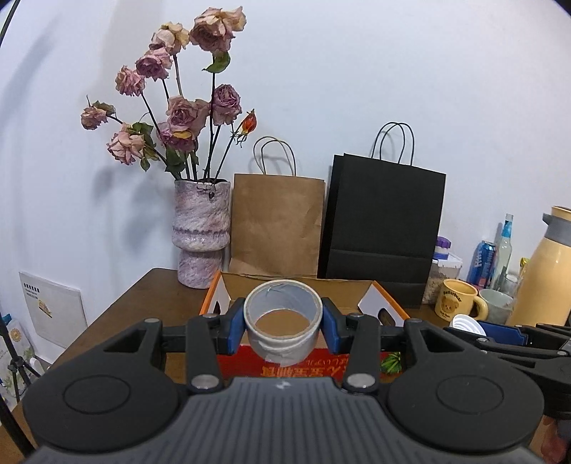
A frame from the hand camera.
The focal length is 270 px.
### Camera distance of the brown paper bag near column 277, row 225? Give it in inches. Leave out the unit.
23

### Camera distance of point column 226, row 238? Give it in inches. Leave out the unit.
23

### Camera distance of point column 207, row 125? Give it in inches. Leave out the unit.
23

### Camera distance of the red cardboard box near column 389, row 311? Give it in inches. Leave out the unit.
18

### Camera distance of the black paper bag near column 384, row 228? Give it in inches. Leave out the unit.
21

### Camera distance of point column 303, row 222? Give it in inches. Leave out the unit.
23

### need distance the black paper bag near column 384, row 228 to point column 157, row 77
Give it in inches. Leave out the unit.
21

